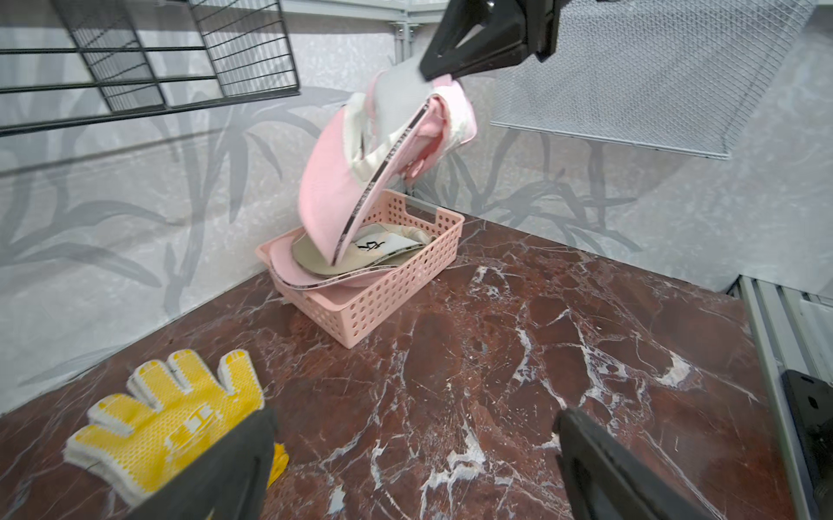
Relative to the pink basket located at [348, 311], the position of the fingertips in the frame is lower.
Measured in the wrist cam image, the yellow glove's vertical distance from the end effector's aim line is 7.7in down.
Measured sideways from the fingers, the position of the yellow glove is 10.7in left.
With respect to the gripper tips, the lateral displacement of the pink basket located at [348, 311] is 3.2in left.
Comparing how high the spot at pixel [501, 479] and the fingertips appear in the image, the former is lower.
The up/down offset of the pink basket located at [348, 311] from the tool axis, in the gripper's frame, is 5.1in down.
